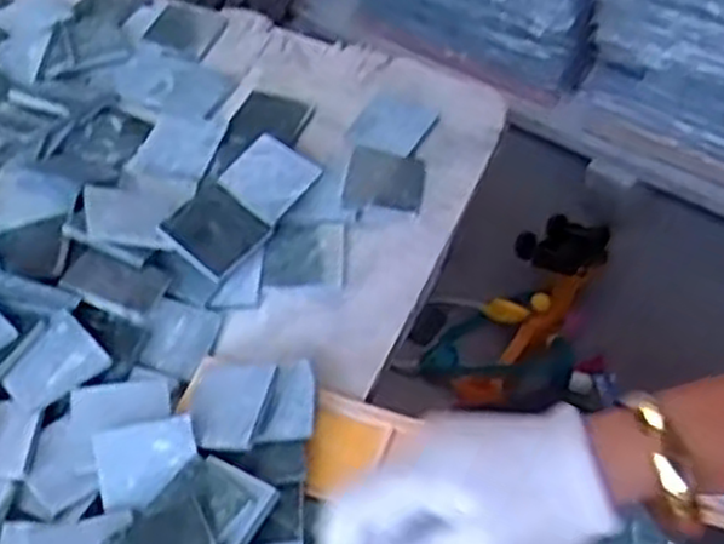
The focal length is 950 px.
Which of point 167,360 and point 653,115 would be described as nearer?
point 167,360

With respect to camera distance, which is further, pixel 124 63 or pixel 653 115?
pixel 653 115

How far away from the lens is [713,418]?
367 millimetres

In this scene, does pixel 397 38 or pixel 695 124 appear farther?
pixel 397 38

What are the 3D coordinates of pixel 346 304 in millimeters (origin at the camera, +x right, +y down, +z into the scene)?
(-8, 20, 564)

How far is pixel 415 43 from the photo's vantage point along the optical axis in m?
1.379

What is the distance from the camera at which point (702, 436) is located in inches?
14.44

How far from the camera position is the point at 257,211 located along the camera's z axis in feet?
1.933

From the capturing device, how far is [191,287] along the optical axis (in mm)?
571

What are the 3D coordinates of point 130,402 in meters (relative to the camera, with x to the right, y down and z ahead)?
(-0.121, 0.069, 0.507)

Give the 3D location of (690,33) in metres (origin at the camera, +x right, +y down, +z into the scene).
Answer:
(0.393, -0.284, 1.127)

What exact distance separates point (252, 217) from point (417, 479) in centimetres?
26.7

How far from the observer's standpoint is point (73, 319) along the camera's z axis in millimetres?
531

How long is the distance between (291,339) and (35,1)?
0.395 metres

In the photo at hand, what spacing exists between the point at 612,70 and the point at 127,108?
74.6 centimetres

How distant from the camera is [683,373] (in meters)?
1.112

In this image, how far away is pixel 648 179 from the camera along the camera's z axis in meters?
1.248

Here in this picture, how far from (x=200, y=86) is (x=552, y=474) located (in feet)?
1.439

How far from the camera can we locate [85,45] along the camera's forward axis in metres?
0.721

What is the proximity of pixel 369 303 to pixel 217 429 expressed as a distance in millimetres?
126

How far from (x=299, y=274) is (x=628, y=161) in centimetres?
80.0

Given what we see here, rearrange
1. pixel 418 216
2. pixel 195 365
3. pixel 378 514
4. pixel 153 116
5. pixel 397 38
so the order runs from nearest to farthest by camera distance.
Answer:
1. pixel 378 514
2. pixel 195 365
3. pixel 418 216
4. pixel 153 116
5. pixel 397 38

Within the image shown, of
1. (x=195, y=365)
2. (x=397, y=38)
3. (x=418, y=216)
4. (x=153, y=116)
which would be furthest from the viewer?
(x=397, y=38)
